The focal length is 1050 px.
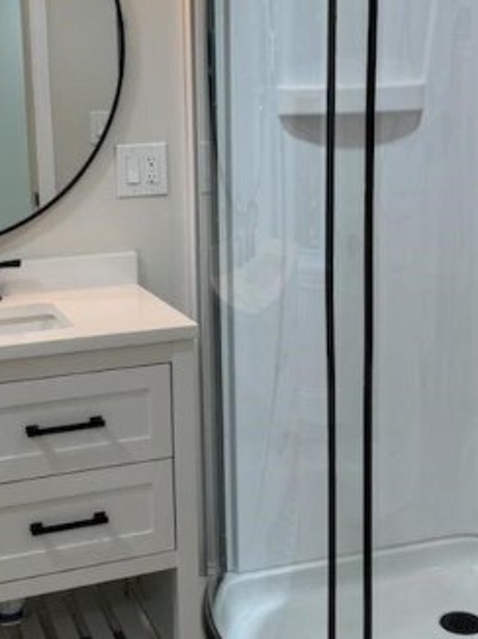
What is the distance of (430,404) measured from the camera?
2.74 metres

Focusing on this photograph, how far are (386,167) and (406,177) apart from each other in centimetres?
7

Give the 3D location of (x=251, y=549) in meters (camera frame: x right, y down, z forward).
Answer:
(0.03, 0.58, 2.70)

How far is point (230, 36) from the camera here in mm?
2434

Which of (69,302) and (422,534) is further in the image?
(422,534)

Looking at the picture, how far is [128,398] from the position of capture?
7.07ft

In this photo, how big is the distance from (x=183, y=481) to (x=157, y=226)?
0.68 metres

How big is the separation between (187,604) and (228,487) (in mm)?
416

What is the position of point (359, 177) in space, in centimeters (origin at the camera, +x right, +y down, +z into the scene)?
(28, -33, 239)

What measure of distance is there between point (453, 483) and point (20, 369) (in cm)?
130

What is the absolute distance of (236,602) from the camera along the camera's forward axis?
8.67 ft

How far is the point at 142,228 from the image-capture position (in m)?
2.59

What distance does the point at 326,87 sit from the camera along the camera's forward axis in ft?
7.64

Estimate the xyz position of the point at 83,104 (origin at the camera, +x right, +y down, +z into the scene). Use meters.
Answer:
(-0.37, -0.51, 2.47)

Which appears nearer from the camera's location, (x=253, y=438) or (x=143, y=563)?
(x=143, y=563)

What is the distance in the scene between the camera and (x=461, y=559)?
2.85 meters

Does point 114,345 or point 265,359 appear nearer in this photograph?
point 114,345

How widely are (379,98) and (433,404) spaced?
0.83 metres

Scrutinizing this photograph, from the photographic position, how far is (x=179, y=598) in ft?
7.63

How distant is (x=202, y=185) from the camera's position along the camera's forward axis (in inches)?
100

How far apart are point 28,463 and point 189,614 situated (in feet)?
1.72
